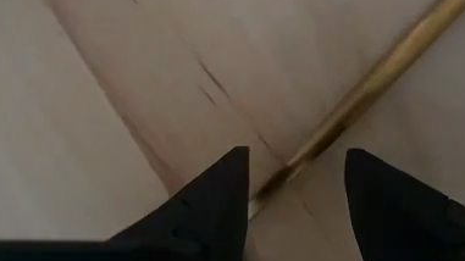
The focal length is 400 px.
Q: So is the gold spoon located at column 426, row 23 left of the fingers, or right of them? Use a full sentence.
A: With respect to the fingers, the gold spoon located at column 426, row 23 is located on the right.
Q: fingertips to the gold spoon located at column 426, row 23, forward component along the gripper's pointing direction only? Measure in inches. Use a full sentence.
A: In the gripper's forward direction, the gap from the tips to the gold spoon located at column 426, row 23 measures 0.4 inches.
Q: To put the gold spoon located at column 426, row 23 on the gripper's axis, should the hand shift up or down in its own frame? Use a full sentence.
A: In the gripper frame, the vertical direction toward the gold spoon located at column 426, row 23 is up.
